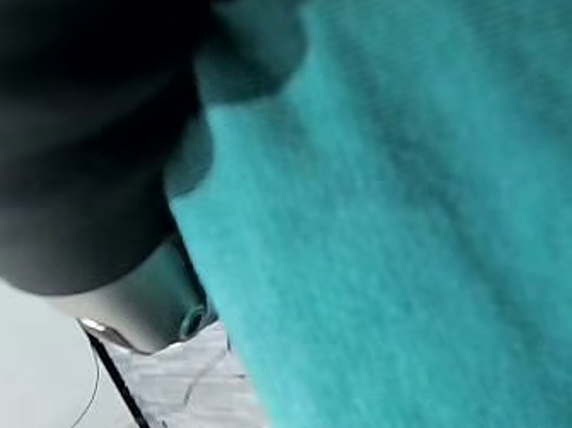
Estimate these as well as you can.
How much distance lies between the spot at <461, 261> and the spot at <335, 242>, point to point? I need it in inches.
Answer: Around 0.7 in
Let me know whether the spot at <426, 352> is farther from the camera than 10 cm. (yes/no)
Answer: No
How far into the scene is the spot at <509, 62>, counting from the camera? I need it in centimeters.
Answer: Around 6.6 cm
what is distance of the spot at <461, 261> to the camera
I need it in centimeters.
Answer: Around 6.7 cm
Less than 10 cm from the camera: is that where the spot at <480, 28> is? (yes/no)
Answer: Yes
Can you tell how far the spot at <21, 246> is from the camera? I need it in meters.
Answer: Around 0.091 m
